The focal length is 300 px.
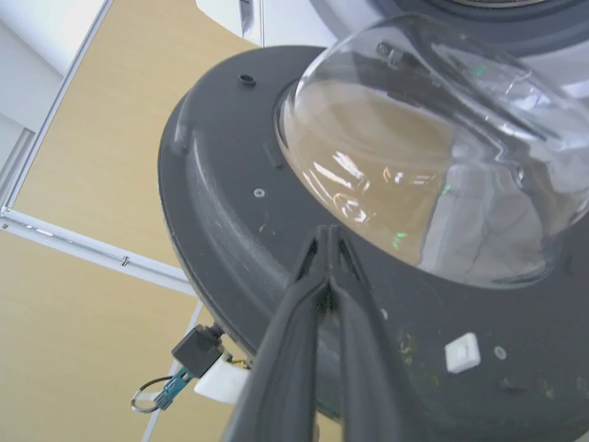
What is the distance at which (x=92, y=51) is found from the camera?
1119mm

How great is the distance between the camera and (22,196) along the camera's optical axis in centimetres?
113.1

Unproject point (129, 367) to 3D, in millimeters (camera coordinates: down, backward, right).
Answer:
(534, -1148, -600)

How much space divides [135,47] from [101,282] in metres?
0.856

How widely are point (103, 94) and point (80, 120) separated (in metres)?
0.122

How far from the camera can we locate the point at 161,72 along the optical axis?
1.128m

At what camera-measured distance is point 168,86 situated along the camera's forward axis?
1130 millimetres

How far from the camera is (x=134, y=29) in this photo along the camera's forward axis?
44.11 inches

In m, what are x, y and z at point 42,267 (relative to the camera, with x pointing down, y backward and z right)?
(0.166, -1.145, -0.901)

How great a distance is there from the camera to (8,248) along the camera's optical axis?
44.91 inches

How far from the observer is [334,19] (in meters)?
0.433

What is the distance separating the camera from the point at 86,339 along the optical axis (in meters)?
1.141

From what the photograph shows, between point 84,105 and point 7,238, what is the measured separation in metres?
0.555

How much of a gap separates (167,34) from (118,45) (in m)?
0.179

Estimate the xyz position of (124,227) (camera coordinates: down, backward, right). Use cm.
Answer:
(2.3, -113.8, -60.5)

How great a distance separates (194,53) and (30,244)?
0.907m

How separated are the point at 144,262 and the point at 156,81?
0.655m

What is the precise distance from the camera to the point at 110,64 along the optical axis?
1.122 metres
